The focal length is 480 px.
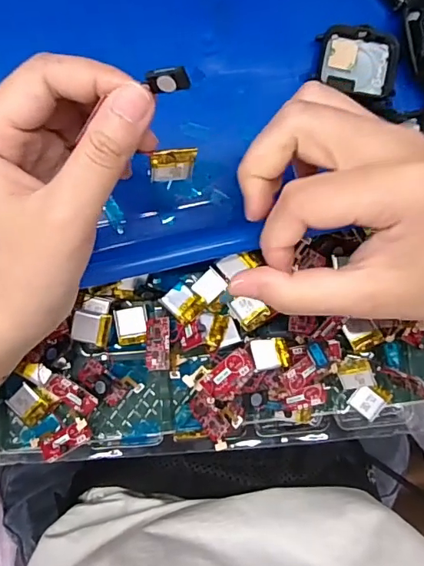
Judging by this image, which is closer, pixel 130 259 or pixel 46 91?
pixel 46 91

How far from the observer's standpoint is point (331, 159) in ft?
0.649

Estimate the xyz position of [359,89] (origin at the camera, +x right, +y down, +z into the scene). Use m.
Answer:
(0.082, -0.109, 0.288)

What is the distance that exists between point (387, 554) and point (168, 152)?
0.833 feet

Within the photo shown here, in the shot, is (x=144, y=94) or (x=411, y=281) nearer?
(x=144, y=94)

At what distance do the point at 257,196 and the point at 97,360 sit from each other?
0.134 metres

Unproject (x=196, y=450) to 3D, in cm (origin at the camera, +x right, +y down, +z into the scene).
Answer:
(-1.0, 9.7, 27.5)

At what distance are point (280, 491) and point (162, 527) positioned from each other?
86 millimetres

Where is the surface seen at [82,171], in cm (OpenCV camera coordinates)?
(-4.7, -3.9, 17.3)

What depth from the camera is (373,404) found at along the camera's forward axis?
0.292 metres

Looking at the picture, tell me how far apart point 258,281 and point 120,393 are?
0.403 ft

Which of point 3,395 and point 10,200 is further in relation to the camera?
point 3,395

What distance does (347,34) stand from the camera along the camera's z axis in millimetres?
287

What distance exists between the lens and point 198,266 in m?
0.281

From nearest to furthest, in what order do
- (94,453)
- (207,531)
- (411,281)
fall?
(411,281)
(94,453)
(207,531)

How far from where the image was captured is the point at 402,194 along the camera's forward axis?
7.17 inches

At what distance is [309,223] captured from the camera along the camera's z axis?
193 millimetres

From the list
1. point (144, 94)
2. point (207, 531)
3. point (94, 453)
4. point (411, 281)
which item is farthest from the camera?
point (207, 531)

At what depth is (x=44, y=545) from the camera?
0.372 metres

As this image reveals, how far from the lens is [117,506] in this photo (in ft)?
1.326

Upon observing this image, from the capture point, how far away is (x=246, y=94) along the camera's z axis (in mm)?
283

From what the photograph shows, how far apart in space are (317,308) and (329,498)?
18.6 cm

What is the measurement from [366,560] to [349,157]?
0.748ft
